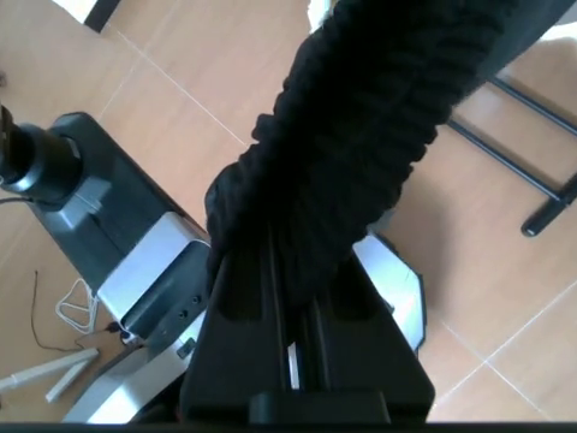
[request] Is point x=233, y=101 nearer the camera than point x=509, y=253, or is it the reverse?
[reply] Point x=509, y=253.
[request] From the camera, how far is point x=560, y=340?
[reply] Roughly 3.7ft.
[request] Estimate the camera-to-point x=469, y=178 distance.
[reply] Roughly 4.0ft.
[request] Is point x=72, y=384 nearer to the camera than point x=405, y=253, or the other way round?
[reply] Point x=405, y=253.
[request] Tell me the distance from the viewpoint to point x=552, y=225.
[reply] Roughly 3.7ft.
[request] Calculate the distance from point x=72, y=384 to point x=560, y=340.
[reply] Roughly 5.8ft.
